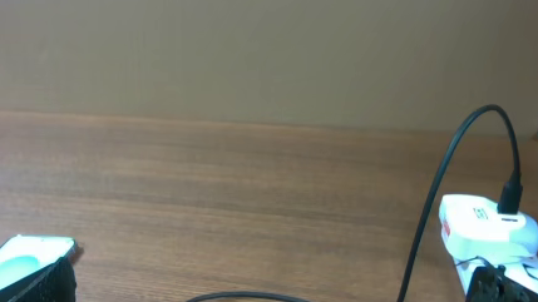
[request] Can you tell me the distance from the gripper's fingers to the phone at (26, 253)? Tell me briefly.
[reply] The phone at (26, 253) sits 358 millimeters from the gripper's fingertips.
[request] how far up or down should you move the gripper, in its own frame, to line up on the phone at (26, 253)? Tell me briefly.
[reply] Shift 178 millimeters down.
